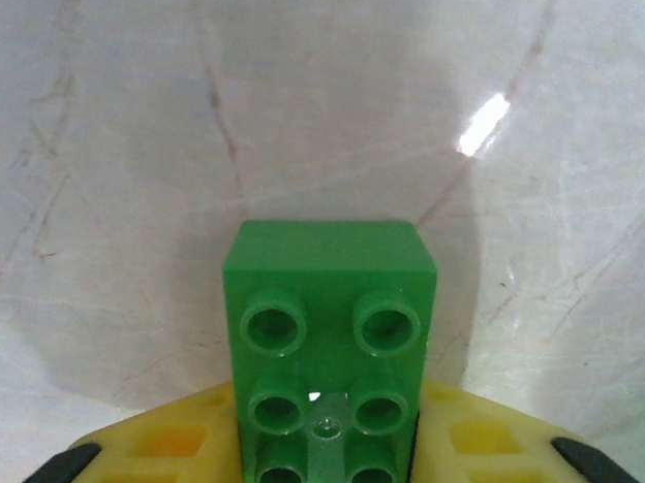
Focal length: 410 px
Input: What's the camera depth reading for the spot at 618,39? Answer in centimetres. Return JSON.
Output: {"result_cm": 6.5}
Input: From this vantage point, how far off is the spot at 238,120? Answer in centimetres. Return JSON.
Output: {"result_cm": 6.8}
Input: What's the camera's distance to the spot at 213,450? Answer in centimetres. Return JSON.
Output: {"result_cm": 6.1}
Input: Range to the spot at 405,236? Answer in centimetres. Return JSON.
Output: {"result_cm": 7.0}
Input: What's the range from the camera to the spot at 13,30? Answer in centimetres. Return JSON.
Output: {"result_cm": 6.1}
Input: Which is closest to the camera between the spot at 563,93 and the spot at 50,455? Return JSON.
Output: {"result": "spot at 563,93"}
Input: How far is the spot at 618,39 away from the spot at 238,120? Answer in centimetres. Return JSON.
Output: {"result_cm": 6.2}
